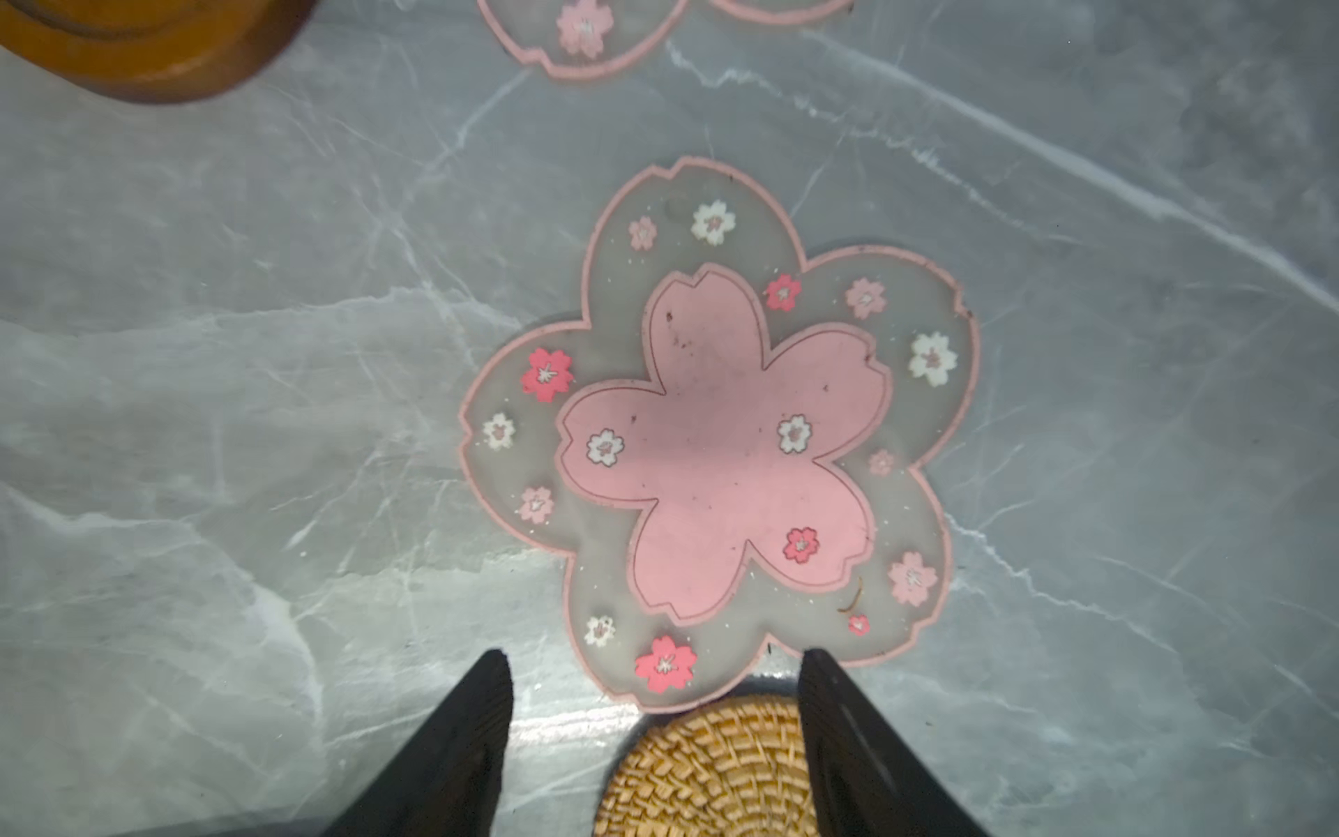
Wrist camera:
(1) I'm about to grab the pink flower coaster near (725, 434). How wide is it?
Solution: 6.1 inches.
(2) How far away does the pink flower coaster near (725, 434) sit from the point where this was shot?
Solution: 5.7 inches.
(3) Distance of the pink flower coaster near (725, 434) relative to the desk near (217, 434)?
Solution: 6.1 inches.
(4) I want to know how far the rattan coaster near (710, 775) is from the camera.
Solution: 5.8 inches.
